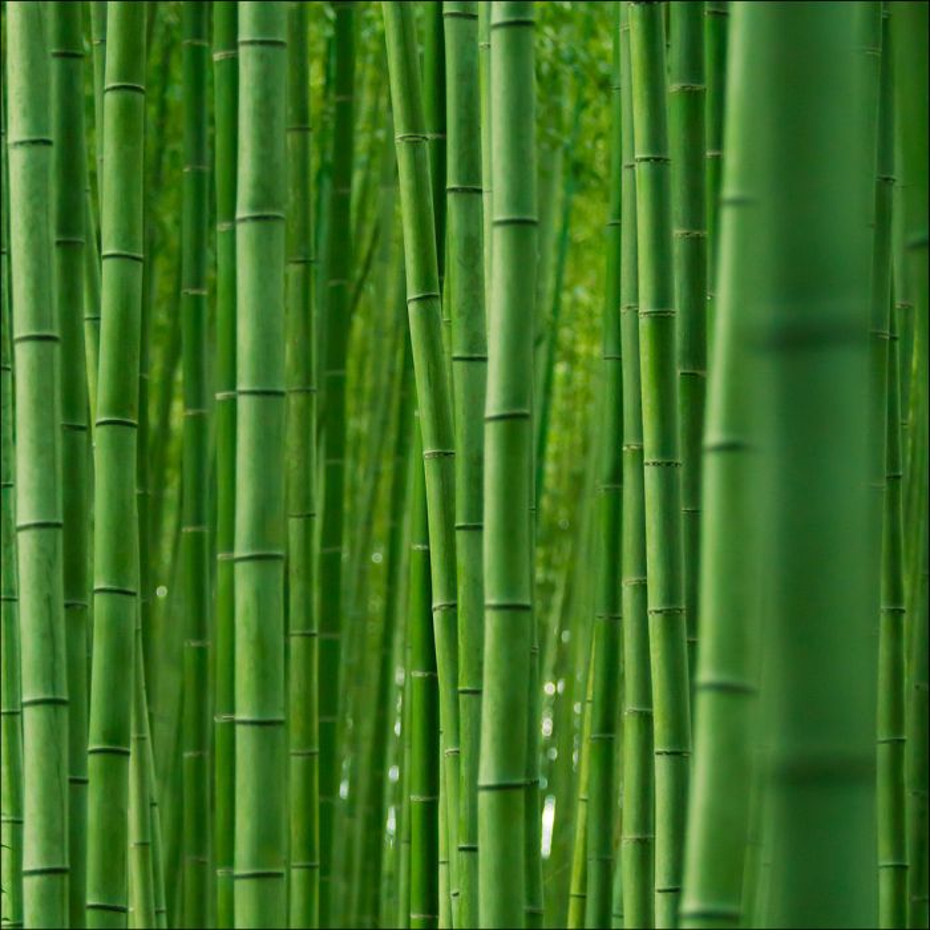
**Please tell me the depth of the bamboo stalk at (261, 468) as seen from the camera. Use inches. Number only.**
192.1

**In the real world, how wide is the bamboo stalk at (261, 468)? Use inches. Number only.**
3.1

